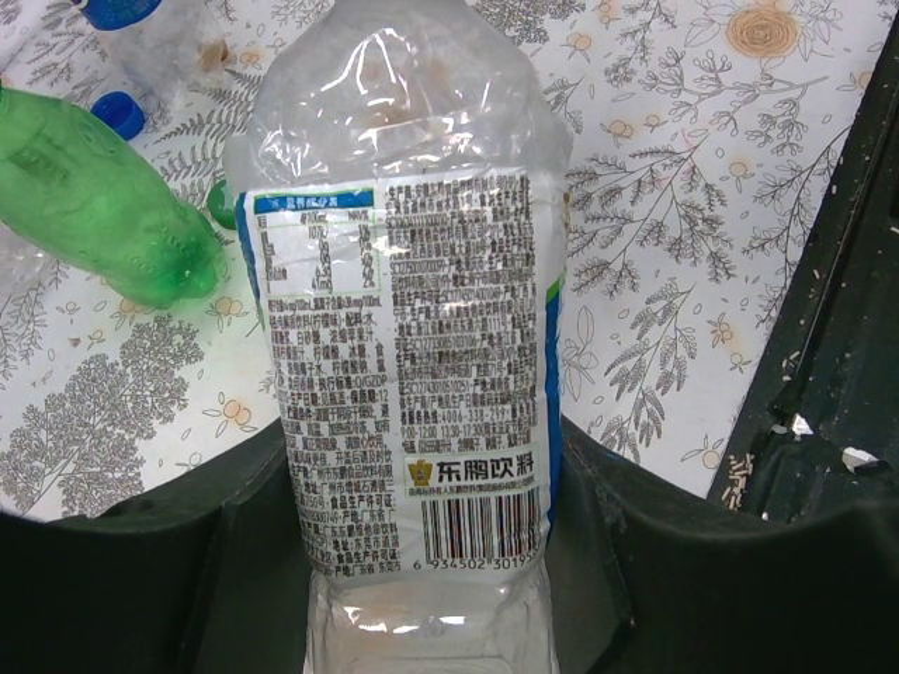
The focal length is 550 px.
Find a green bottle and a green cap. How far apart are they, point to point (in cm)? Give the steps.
Green bottle: pixel (79, 195), depth ≈ 21.7 cm
Green cap: pixel (219, 202), depth ≈ 31.9 cm
Offset in the image plane ≈ 2.8 cm
Depth offset = 31.9 - 21.7 = 10.2 cm
Total distance = sqrt(offset in the image plane^2 + depth offset^2) = sqrt(2.8^2 + 10.2^2) = 10.6 cm
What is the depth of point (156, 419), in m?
0.297
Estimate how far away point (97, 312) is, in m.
0.322
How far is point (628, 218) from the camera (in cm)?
29.9
